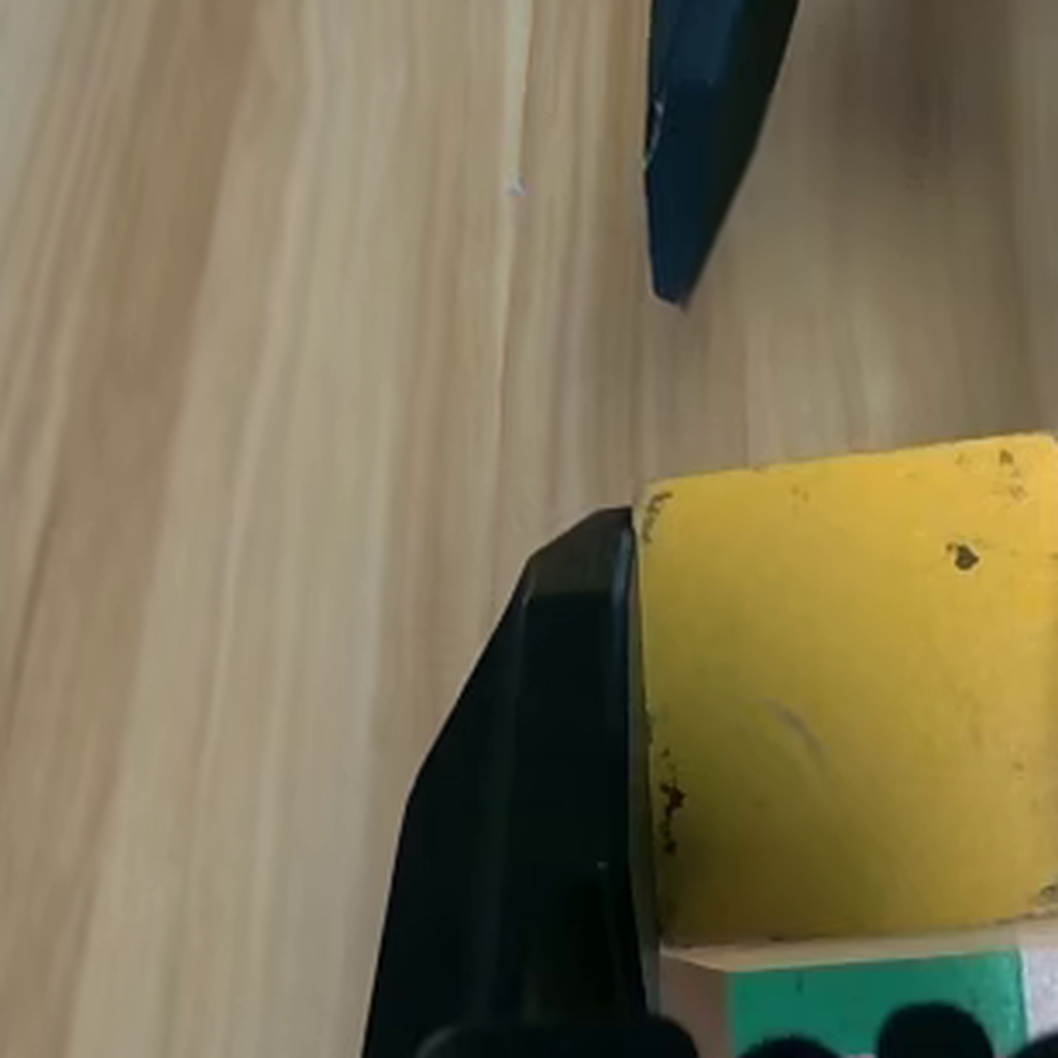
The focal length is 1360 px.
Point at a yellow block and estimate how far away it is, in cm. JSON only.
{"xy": [884, 685], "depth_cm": 10.8}
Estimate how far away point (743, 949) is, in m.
0.104
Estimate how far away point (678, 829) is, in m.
0.107
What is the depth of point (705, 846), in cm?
10.6
